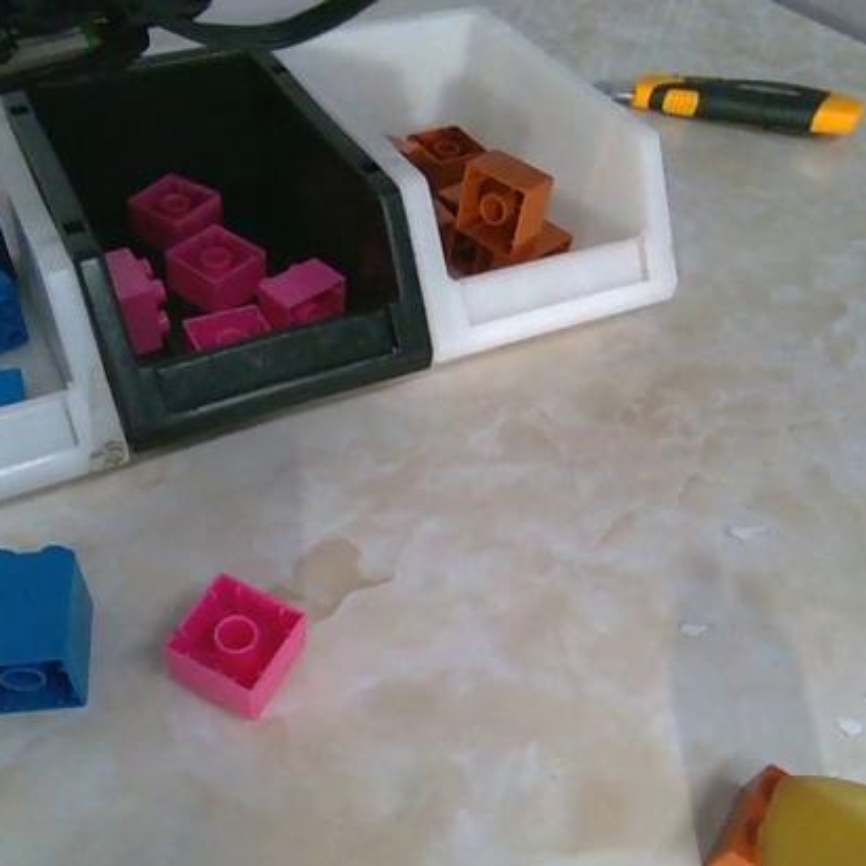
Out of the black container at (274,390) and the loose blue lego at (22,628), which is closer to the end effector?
loose blue lego
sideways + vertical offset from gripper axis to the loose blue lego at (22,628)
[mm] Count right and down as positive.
[-95, 63]
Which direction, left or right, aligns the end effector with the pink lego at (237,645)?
left
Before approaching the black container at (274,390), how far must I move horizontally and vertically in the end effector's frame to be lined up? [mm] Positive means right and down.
[-28, 21]
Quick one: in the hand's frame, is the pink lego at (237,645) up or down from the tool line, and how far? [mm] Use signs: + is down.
78
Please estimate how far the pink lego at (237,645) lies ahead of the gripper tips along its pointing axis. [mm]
144
